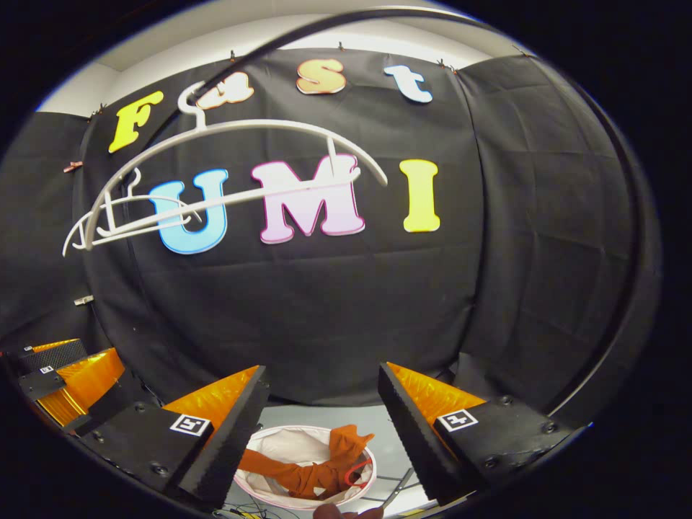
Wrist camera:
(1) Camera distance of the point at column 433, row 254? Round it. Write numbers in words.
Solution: eighty-one centimetres
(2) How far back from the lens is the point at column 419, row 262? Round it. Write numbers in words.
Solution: eighty centimetres
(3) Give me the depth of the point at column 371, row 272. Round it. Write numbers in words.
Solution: seventy-six centimetres
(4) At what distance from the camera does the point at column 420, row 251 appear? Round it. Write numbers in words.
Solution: seventy-nine centimetres
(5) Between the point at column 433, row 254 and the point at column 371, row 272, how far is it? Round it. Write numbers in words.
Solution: twenty-five centimetres
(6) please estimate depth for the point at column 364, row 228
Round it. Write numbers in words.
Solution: seventy-three centimetres
